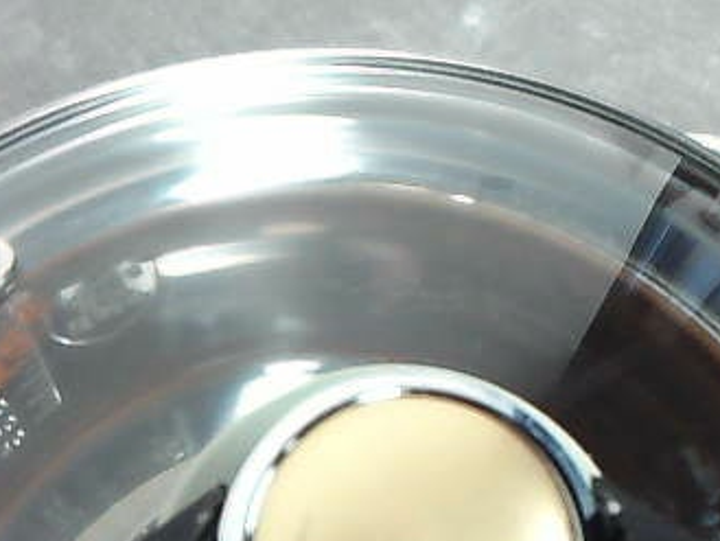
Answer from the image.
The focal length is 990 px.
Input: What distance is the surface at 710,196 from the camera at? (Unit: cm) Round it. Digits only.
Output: 19
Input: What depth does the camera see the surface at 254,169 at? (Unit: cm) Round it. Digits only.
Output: 21
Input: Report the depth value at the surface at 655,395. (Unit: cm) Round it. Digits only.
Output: 20
